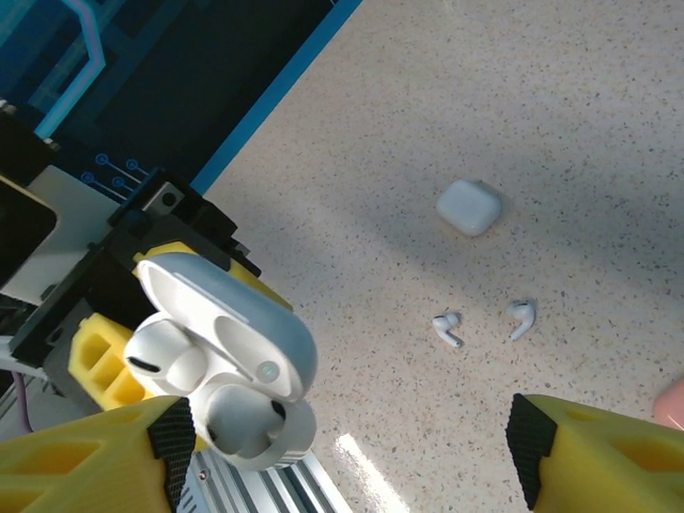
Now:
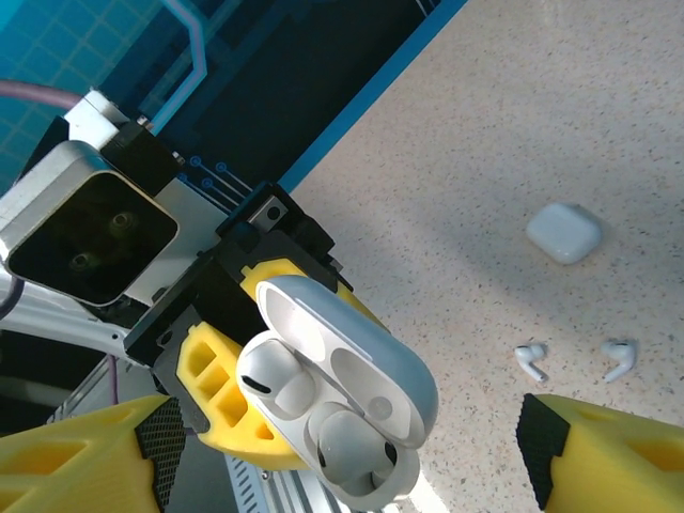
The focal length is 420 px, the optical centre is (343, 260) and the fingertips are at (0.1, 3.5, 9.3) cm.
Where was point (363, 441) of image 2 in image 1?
[250, 406]
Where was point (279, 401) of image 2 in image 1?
[170, 379]
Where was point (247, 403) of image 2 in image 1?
[144, 388]
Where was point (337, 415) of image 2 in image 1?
[225, 385]
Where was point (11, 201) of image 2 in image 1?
out of view
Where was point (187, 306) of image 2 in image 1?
[78, 300]
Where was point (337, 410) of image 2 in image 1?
[226, 381]
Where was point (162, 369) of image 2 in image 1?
[53, 366]
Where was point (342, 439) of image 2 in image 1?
[228, 408]
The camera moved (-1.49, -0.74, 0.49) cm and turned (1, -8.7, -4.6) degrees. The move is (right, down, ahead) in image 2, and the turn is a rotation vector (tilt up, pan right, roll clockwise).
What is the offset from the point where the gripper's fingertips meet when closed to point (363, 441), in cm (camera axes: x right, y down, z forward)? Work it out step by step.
In image 1: (250, 406)
Lens distortion: small
Without the rotation = (250, 406) rotated by (-1, 8.7, 4.6) degrees = (303, 405)
Disparity in x = 303 - 363 = -60 px
Pixels from centre = 303 - 343 = -40 px
Depth = (focal length · move right - pixels from centre · move ahead) / disparity = (420 · (-1.49) - (-40) · 0.49) / (-60) = (-625.8 - (-19.6)) / (-60) = -606.2 / (-60) = 10.1 cm
Right of the camera = (x - centre x) · depth / focal length = (363 - 343) · 10.1 / 420 = 0.5 cm
Down from the camera = (y - centre y) · depth / focal length = (441 - 260) · 10.1 / 420 = 4.4 cm
From the fingertips = (right, down, depth) - fingertips = (0.5, 4.4, 10.1) - (0.1, 3.5, 9.3) = (0.4, 0.9, 0.8) cm
Between the fingers? maybe
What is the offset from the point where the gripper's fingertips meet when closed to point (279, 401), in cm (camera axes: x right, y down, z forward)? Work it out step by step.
In image 1: (170, 379)
Lens distortion: small
Without the rotation = (170, 379) rotated by (-1, 8.7, 4.6) degrees = (231, 370)
Disparity in x = 231 - 279 = -48 px
Pixels from centre = 231 - 343 = -112 px
Depth = (focal length · move right - pixels from centre · move ahead) / disparity = (420 · (-1.49) - (-112) · 0.49) / (-48) = (-625.8 - (-54.88)) / (-48) = -570.92 / (-48) = 11.9 cm
Right of the camera = (x - centre x) · depth / focal length = (279 - 343) · 11.9 / 420 = -1.8 cm
Down from the camera = (y - centre y) · depth / focal length = (401 - 260) · 11.9 / 420 = 4.0 cm
From the fingertips = (right, down, depth) - fingertips = (-1.8, 4.0, 11.9) - (0.1, 3.5, 9.3) = (-1.9, 0.5, 2.6) cm
Between the fingers? no
